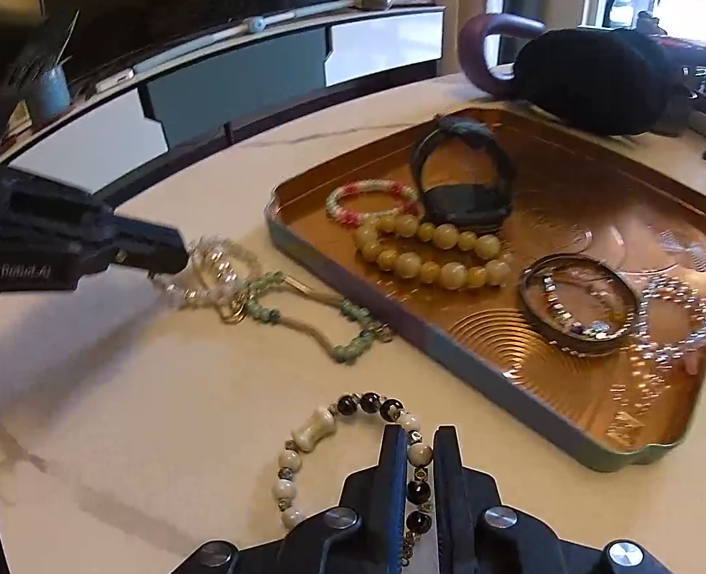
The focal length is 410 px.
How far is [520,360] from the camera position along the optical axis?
0.165m

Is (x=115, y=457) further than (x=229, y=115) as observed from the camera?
No

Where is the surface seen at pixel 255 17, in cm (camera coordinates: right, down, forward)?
(-33.8, -84.6, 106.3)

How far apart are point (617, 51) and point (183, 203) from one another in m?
0.375

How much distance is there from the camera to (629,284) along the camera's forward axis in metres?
0.180

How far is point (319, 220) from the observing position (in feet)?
0.823

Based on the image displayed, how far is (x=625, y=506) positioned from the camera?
0.111 m

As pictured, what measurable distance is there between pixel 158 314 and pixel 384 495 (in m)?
0.179

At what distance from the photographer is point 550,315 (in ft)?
0.588

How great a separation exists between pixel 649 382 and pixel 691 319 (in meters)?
0.059

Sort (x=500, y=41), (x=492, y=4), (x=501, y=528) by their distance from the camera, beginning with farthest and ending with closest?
(x=500, y=41) → (x=492, y=4) → (x=501, y=528)

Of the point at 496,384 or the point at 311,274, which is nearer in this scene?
the point at 496,384

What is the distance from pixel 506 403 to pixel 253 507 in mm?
105

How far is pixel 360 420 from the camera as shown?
0.504 ft

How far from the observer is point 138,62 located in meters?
0.933

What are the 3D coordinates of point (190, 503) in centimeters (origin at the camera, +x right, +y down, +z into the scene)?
(-6.6, 8.0, 13.4)

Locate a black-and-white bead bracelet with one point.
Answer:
(309, 441)

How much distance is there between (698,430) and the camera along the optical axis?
0.124 m
